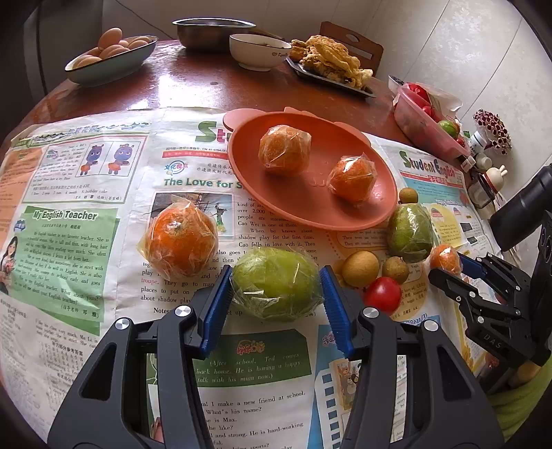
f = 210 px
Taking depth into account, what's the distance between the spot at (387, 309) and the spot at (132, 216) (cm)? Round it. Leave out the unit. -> 19
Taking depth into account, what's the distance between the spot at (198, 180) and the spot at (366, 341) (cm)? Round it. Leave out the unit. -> 15
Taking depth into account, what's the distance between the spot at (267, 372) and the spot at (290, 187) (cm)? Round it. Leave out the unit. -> 14
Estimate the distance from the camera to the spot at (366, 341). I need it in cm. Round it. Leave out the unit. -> 6
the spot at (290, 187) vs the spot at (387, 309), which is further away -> spot at (290, 187)
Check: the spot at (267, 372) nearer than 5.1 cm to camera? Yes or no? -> no
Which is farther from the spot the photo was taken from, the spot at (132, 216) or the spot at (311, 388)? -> spot at (132, 216)
